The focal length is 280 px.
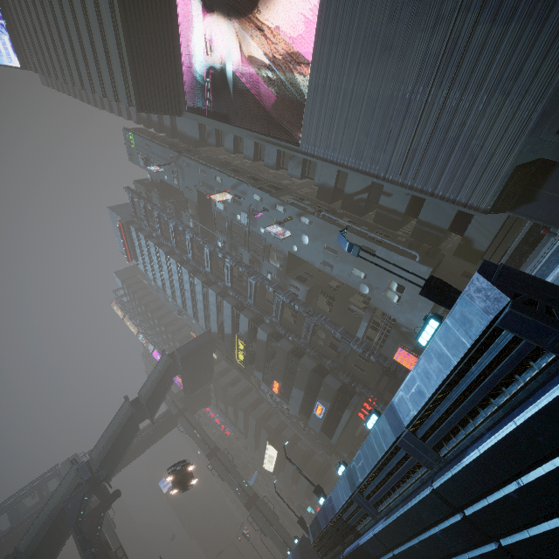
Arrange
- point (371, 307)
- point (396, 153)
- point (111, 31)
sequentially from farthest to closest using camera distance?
point (111, 31), point (371, 307), point (396, 153)

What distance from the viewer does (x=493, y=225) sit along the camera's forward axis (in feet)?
54.6

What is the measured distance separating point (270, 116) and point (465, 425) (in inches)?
1711

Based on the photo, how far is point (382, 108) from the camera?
50.8ft

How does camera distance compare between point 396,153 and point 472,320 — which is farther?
point 396,153

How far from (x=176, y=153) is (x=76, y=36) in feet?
47.6

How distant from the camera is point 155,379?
3597 cm

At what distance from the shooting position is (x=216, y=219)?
33.8m

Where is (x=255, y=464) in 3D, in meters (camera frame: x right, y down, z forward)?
(-5.76, 44.28, 67.00)

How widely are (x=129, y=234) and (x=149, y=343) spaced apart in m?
32.1

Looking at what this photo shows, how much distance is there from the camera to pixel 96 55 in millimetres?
28547

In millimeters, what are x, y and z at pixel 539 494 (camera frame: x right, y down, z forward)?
(6010, 4980, 6465)

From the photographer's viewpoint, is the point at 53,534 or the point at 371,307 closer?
the point at 371,307

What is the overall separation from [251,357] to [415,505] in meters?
27.5

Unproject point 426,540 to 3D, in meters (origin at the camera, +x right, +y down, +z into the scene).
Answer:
(5.27, 9.33, 10.00)

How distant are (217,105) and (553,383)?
54.0 m

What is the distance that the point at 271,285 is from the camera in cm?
2820

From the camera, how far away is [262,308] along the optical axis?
105 ft

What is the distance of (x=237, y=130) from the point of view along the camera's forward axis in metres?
23.5

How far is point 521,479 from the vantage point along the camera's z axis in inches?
263

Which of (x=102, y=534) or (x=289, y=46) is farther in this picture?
(x=289, y=46)

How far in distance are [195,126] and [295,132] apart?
16.6 metres

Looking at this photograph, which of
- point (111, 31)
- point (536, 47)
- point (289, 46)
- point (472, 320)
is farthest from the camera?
point (289, 46)
